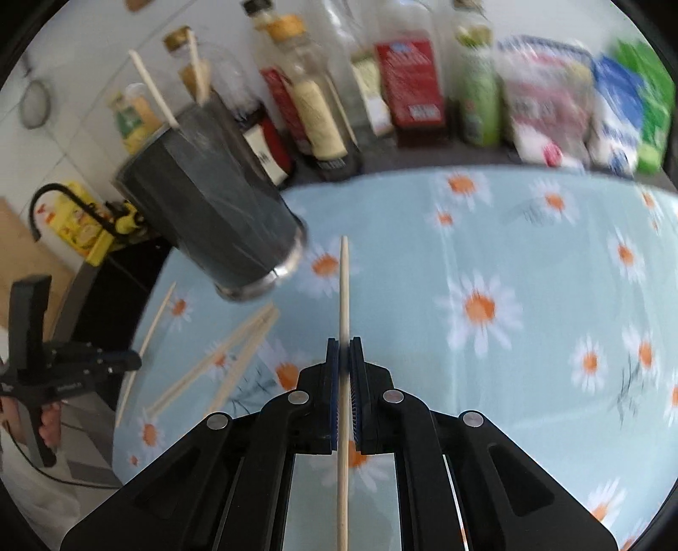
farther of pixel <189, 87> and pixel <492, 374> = Pixel <189, 87>
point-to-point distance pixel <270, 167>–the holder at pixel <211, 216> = 15.3 cm
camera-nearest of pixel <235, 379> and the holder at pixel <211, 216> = The holder at pixel <211, 216>
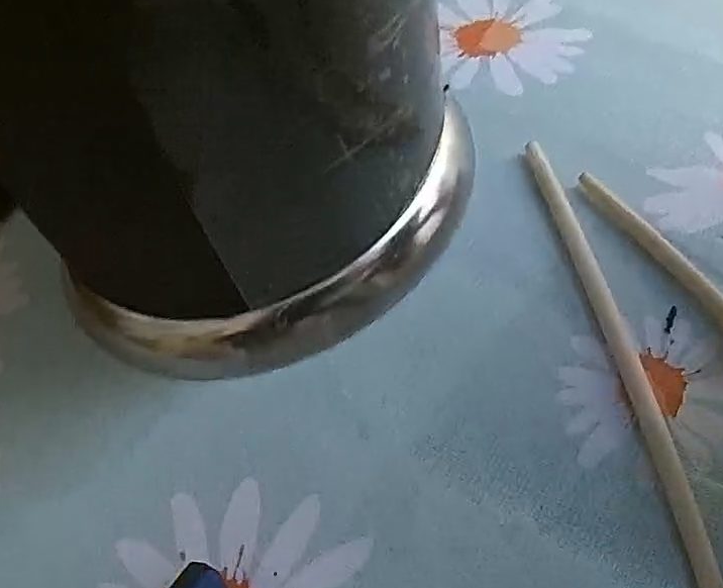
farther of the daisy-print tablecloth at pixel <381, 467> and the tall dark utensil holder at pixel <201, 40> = The daisy-print tablecloth
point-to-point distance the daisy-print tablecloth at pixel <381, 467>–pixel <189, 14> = 9.0 cm
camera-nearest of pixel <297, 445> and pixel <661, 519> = Pixel <661, 519>
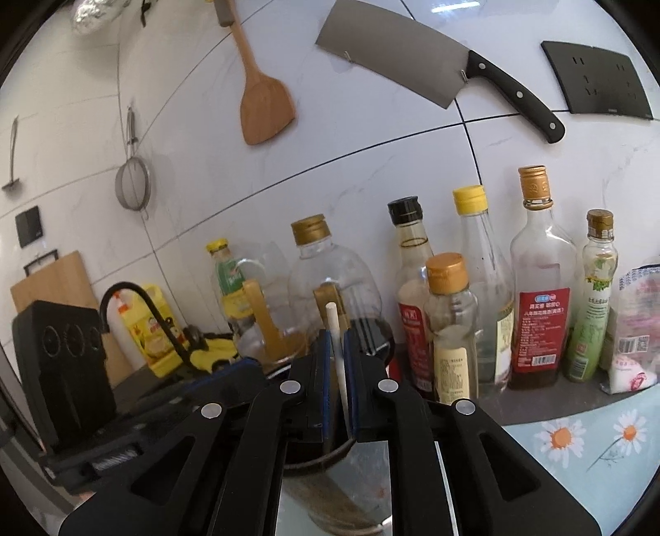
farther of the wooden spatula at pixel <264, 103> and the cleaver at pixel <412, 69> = The wooden spatula
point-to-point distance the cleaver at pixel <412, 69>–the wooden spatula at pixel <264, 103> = 20.2 cm
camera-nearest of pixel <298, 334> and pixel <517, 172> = Pixel <517, 172>
